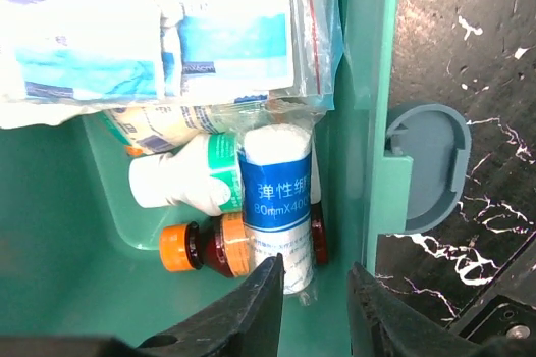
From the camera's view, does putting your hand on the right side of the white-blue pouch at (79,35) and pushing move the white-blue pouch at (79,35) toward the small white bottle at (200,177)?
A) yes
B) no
B

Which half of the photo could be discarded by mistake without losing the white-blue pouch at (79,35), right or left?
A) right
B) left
A

